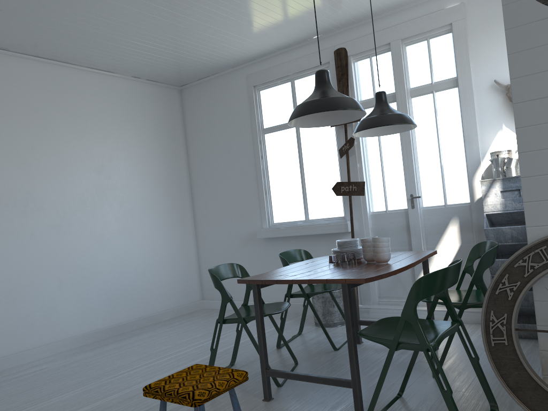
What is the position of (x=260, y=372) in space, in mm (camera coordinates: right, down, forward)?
(-123, 1424, 4275)

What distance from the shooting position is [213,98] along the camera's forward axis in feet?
24.4

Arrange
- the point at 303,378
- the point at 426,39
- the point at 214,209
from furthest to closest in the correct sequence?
the point at 214,209, the point at 426,39, the point at 303,378

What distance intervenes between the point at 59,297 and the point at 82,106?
8.31ft

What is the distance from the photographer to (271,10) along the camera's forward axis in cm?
530

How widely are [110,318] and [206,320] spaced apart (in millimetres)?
1310

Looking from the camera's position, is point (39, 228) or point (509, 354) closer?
point (509, 354)

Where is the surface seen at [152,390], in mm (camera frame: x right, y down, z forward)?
(-637, 923, 2484)

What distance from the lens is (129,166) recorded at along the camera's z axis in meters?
6.91

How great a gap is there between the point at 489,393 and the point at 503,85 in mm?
3246

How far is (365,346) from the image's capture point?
15.5 feet

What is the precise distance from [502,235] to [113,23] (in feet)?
15.0

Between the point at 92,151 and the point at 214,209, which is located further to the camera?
the point at 214,209

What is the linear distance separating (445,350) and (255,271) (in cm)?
383

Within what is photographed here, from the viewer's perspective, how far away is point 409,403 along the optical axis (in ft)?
10.8

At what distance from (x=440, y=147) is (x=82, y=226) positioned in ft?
15.1

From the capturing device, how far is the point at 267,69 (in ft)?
22.2

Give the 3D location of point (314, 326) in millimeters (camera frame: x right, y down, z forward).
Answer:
(493, 1366, 5785)

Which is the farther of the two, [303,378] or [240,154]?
[240,154]

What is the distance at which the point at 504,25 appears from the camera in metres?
2.84

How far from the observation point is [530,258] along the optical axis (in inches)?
109

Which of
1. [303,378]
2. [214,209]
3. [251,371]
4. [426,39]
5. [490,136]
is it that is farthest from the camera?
[214,209]

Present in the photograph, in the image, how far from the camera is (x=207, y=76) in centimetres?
743
